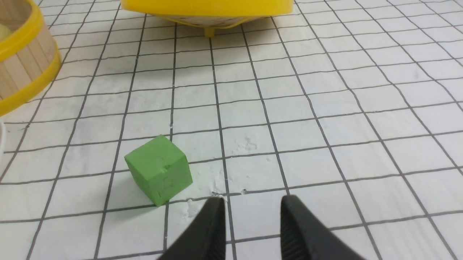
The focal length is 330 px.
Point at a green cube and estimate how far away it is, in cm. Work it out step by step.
Location: (156, 161)
Edges: (143, 144), (177, 193)
Span in the image = sqrt((177 - 143)**2 + (193 - 144)**2) = 60 px
True span ~ 4.7 cm
Depth = focal length * true span / span in the image = 330 * 4.7 / 60 = 25.9 cm
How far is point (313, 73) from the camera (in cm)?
38.0
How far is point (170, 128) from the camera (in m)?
0.324
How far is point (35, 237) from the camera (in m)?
0.243
